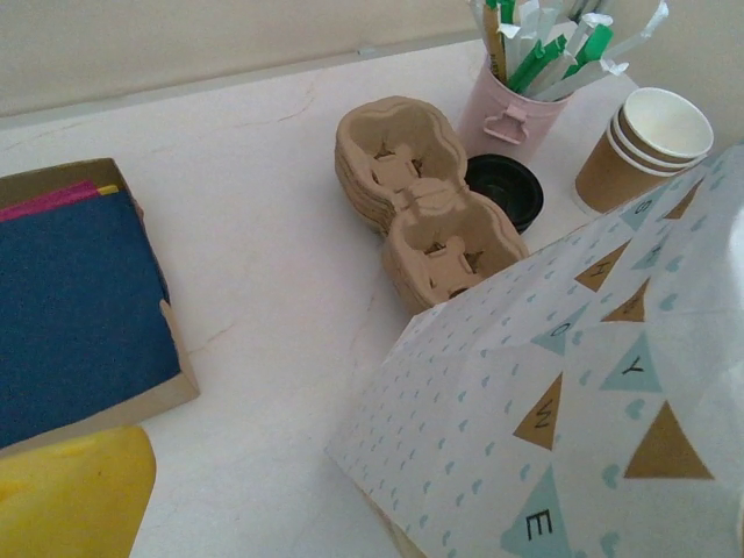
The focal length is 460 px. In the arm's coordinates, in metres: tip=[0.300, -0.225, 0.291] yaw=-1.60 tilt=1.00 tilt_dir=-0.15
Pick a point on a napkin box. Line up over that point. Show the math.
Napkin box: at (69, 314)
Going straight down, the gripper lands at: (311, 522)
Gap right in the picture: about -0.198 m
Gap up in the picture: about 0.140 m
Picture right, in the arm's axes = (cos(yaw), sin(yaw)) = (cos(-1.60), sin(-1.60)) = (-0.029, -1.000)
Picture up, in the arm's axes = (-sin(yaw), cos(yaw)) = (1.000, -0.029)
Move = gap right * picture right + gap up * picture up = -0.198 * (-0.029, -1.000) + 0.140 * (1.000, -0.029) = (0.146, 0.194) m
New position = tip + move = (0.300, -0.225) + (0.146, 0.194) = (0.446, -0.031) m
Length of the move = sqrt(0.146^2 + 0.194^2) = 0.243 m
Lined up before moving (within 0.02 m)? 0.243 >= 0.02, so no
